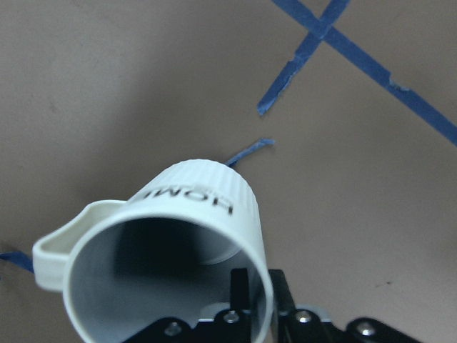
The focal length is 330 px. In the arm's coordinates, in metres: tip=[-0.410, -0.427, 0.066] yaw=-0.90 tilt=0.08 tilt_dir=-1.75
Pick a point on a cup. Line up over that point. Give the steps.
Cup: at (145, 259)
Spot straight below the gripper: (248, 258)
Error right in the image ~ -0.061 m
Error up in the image ~ 0.000 m
Image right, in the arm's axes = (cos(yaw), sin(yaw)) = (cos(-0.90), sin(-0.90)) = (0.622, -0.783)
Image up, in the arm's axes = (-sin(yaw), cos(yaw)) = (0.783, 0.622)
Move = error right * image right + error up * image up = -0.061 * (0.622, -0.783) + 0.000 * (0.783, 0.622) = (-0.038, 0.048) m
New position = tip + move = (-0.410, -0.427) + (-0.038, 0.048) = (-0.448, -0.379) m
Length of the move = sqrt((-0.038)**2 + 0.048**2) = 0.061 m
Lined up before moving (within 0.02 m)? 0.061 >= 0.02, so no
